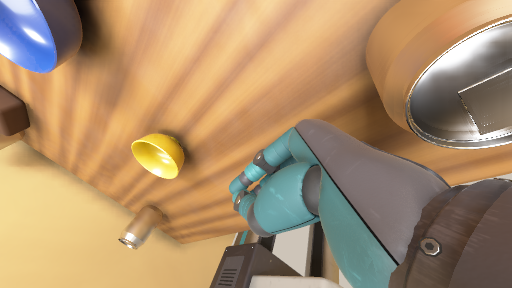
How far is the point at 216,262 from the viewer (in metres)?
0.702

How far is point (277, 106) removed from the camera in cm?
20.1

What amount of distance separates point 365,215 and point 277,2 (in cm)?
16.0

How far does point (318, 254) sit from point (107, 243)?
72.4cm

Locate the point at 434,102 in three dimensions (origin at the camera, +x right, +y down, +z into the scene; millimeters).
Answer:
(72, -17, 75)

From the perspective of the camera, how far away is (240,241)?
569mm

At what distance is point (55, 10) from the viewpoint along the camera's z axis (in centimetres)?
16.1

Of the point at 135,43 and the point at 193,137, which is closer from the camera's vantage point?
the point at 135,43

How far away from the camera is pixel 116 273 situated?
0.517 metres

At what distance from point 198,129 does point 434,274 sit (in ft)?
0.842

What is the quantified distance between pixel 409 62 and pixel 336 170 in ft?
0.172

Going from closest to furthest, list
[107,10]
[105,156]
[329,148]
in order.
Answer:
[329,148], [107,10], [105,156]

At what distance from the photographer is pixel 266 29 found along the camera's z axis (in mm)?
159

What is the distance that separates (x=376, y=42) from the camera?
0.367ft

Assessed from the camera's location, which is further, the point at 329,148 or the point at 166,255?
the point at 166,255

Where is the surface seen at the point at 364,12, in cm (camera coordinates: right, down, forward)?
(7.8, -9.4, 13.3)

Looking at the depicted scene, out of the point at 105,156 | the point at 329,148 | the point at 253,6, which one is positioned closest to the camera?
the point at 329,148

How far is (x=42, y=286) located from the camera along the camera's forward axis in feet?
1.409

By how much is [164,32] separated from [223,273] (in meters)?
0.542

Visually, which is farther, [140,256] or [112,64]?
[140,256]

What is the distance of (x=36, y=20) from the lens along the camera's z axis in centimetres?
21.4

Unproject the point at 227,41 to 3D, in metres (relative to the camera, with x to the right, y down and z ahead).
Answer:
(-0.027, -0.096, 0.175)

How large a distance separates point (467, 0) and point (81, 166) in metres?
0.680
